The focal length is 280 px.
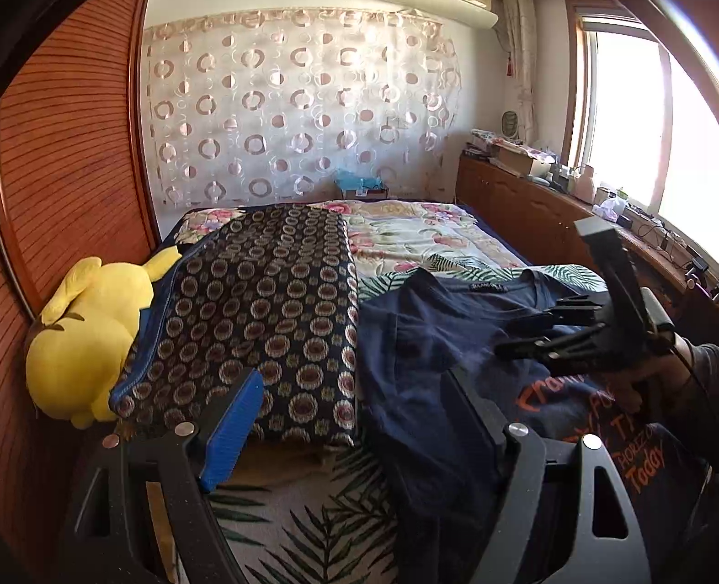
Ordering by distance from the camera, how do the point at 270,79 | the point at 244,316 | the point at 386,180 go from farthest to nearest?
1. the point at 386,180
2. the point at 270,79
3. the point at 244,316

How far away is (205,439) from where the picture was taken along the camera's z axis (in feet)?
0.210

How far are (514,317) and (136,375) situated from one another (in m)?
0.363

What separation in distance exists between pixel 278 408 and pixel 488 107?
2.525 m

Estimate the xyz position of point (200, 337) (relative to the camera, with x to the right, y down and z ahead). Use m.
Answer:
(-0.109, 0.030, 0.170)

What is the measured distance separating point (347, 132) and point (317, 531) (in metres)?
2.030

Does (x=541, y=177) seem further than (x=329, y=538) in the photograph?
Yes

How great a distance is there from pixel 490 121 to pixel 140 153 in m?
2.381

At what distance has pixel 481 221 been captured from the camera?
4.547 ft

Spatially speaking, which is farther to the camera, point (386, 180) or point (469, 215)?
point (386, 180)

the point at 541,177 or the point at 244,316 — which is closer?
the point at 244,316

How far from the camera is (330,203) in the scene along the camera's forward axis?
1308 millimetres

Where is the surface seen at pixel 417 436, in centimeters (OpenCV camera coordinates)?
(4.0, 9.9, 17.4)

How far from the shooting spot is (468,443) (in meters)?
0.079

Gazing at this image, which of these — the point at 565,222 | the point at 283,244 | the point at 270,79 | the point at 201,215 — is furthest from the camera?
the point at 270,79

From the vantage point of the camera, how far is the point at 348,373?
0.160 m

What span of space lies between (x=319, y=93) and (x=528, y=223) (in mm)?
1569

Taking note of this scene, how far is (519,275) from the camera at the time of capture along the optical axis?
383 mm

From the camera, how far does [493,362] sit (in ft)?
0.767

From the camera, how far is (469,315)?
0.294 metres

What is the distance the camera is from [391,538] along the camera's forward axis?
121 millimetres

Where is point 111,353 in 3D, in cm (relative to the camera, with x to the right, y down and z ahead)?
(-40.2, 9.7, 31.7)

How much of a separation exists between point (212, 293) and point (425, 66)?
2164mm
